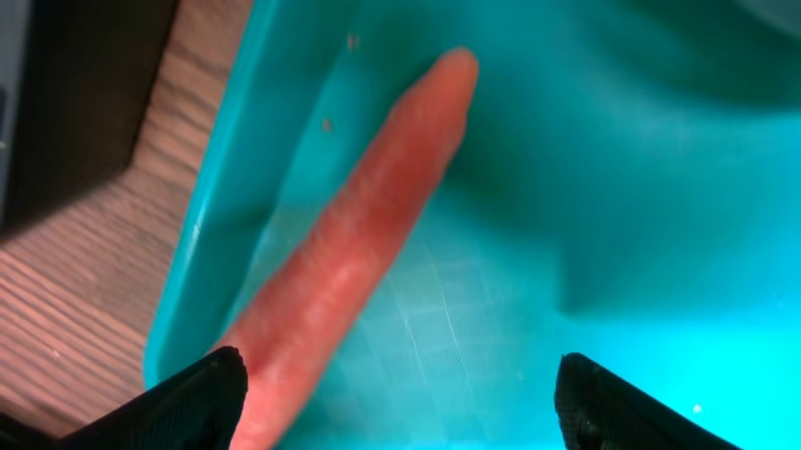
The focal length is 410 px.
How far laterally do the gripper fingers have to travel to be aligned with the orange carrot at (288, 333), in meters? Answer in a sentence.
Measured left/right from the fingertips, the orange carrot at (288, 333) sits 0.031 m left.
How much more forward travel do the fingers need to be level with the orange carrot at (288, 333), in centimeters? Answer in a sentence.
Moving straight along its axis, the tool tip reaches the level of the orange carrot at (288, 333) after 1.8 cm.
